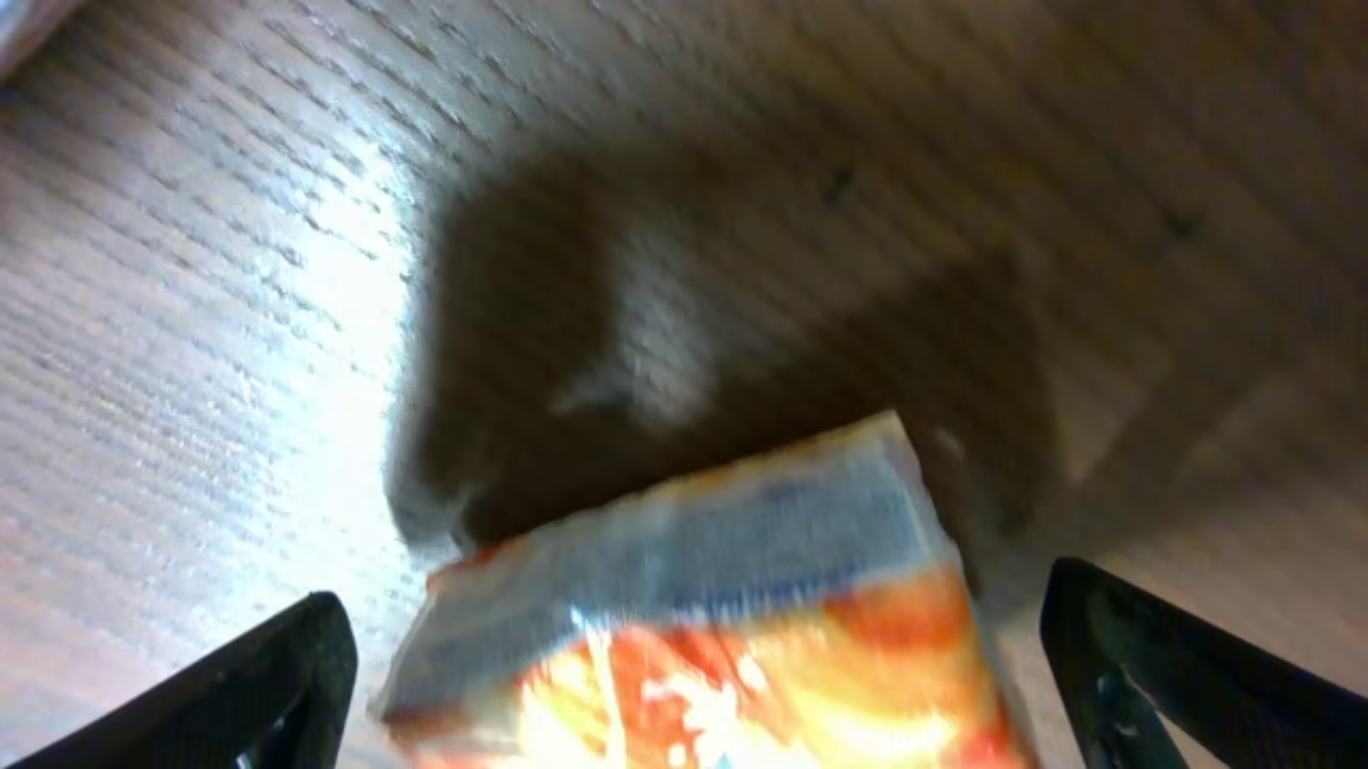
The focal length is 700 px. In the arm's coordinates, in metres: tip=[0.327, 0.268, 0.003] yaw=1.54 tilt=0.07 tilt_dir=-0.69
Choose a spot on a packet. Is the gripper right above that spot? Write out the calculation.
Packet: at (723, 622)
Spot straight below the gripper: (676, 636)
Error right in the image: about 0.006 m
Error up in the image: about 0.016 m
Image right, in the arm's axes = (cos(yaw), sin(yaw)) = (cos(1.54), sin(1.54)) = (0.031, 1.000)
Image up, in the arm's axes = (-sin(yaw), cos(yaw)) = (-1.000, 0.031)
Move = error right * image right + error up * image up = 0.006 * (0.031, 1.000) + 0.016 * (-1.000, 0.031) = (-0.016, 0.006) m
Goal = tip + move = (0.327, 0.268) + (-0.016, 0.006) = (0.311, 0.274) m
Distance to move = sqrt((-0.016)^2 + 0.006^2) = 0.017 m
Lined up (within 0.02 m)? 0.017 < 0.02, so yes
